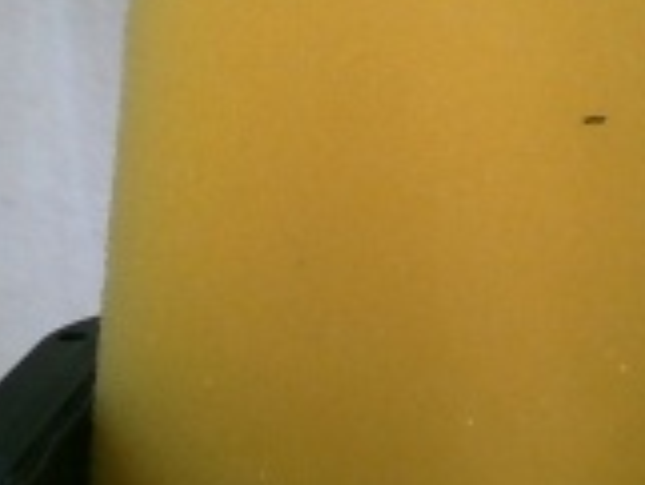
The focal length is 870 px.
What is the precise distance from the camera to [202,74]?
0.07 meters

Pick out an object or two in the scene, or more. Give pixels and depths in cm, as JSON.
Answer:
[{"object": "yellow sponge", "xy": [482, 314], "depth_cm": 6.4}]

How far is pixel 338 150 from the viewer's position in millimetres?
67

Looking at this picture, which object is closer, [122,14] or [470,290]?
[470,290]

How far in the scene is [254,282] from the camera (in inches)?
2.59

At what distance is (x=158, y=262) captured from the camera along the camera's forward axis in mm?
68

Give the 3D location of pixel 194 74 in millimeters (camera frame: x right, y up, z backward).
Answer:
(-10, 13, -69)

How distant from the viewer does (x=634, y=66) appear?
0.217 ft

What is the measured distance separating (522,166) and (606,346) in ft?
0.05

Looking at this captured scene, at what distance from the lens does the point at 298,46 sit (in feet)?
0.22

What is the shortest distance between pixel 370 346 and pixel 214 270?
0.01 meters

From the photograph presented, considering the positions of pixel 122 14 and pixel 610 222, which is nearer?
pixel 610 222

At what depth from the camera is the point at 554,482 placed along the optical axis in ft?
0.20

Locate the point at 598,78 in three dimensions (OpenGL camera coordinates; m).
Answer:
(0.021, 0.012, -0.066)

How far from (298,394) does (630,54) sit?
0.04 meters

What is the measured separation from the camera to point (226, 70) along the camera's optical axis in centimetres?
6.9
